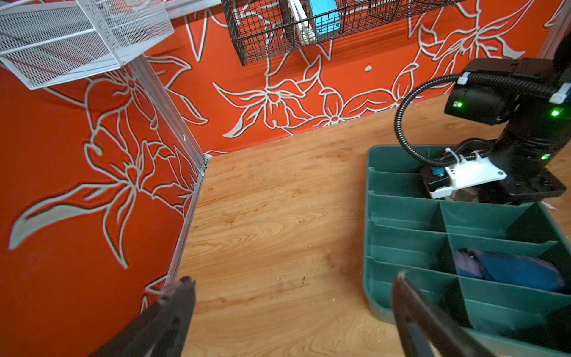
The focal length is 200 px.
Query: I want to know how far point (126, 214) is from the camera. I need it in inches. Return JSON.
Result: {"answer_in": 16.2}
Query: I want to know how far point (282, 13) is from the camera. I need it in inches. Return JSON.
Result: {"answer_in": 19.3}
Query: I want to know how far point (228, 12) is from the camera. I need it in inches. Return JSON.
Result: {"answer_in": 16.5}
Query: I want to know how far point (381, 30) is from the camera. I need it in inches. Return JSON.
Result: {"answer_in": 22.0}
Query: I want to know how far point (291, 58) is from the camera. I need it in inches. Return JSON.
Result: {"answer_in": 22.7}
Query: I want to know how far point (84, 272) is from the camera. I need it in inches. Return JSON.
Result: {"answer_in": 12.5}
